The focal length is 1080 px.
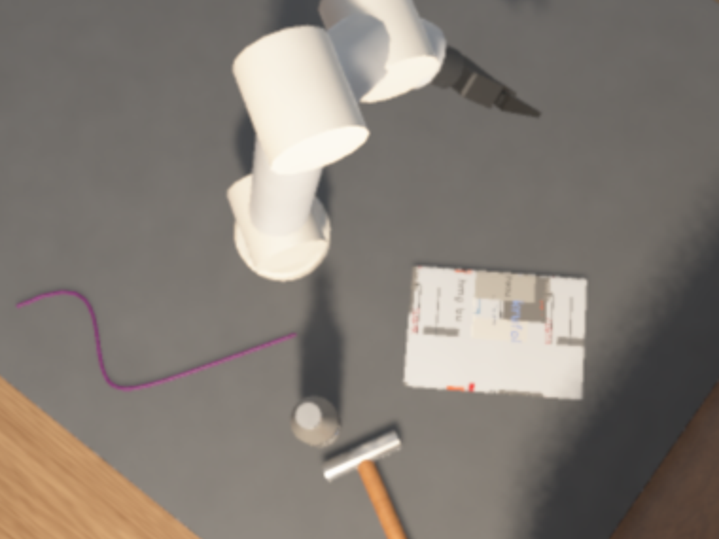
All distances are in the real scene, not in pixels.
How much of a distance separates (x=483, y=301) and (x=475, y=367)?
0.312 feet

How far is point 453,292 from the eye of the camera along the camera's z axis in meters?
1.541

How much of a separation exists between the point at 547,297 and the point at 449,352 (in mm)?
162

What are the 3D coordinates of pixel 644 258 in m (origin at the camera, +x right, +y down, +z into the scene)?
(0.414, -0.016, 1.552)

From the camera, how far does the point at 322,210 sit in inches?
60.76

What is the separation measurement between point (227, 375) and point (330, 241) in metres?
0.240

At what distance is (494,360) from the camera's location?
152.1cm

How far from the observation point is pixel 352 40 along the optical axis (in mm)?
1124

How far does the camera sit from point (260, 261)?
1.434 m

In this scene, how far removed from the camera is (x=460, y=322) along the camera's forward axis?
1533 mm

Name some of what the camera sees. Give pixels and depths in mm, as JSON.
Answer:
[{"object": "bottle", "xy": [316, 422], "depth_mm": 1292}, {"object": "book", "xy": [496, 333], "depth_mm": 1528}]

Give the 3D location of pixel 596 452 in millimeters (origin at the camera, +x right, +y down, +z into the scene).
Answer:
(332, 256, 1501)

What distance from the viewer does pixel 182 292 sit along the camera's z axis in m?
1.563

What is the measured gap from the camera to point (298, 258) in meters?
1.491
